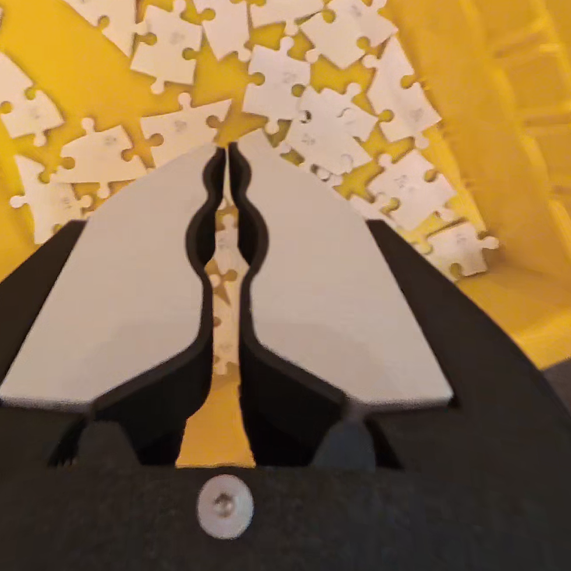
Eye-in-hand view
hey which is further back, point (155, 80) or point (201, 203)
point (155, 80)

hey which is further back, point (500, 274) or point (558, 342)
point (500, 274)

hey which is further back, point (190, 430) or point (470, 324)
point (190, 430)

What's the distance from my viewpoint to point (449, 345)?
3.0 inches

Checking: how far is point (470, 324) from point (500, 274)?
5.5 inches

